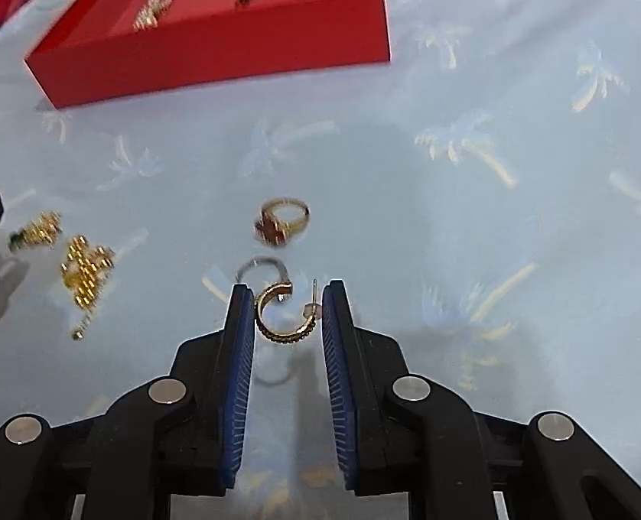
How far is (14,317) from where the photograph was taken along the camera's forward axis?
194mm

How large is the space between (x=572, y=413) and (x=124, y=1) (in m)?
0.459

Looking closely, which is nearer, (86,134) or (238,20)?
(238,20)

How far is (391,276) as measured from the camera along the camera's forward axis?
17.8 cm

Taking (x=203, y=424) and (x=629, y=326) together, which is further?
(x=629, y=326)

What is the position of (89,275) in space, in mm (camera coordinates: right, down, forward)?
(-106, 10, 201)

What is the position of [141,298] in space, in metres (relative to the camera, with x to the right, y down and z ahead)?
(-0.075, 0.018, 0.190)

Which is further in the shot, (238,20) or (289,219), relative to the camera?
(238,20)

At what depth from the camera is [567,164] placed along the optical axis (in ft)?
0.626

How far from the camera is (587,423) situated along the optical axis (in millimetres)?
131

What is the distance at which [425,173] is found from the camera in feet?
0.667

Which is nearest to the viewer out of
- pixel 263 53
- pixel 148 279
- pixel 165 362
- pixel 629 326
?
pixel 629 326

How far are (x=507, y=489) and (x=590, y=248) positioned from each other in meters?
0.127

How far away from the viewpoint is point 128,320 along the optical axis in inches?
7.29

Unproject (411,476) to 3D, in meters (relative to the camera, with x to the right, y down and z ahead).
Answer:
(0.015, 0.035, 0.069)

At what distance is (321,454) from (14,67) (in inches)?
17.36

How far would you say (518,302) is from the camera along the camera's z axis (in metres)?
0.161

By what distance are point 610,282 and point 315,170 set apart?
0.452ft

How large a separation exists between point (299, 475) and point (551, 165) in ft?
0.535

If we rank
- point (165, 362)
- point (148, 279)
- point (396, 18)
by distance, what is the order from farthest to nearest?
point (396, 18)
point (148, 279)
point (165, 362)

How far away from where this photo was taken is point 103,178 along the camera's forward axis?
0.239m

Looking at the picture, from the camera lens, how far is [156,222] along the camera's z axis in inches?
8.43

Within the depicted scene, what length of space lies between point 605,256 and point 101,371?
20.3 centimetres
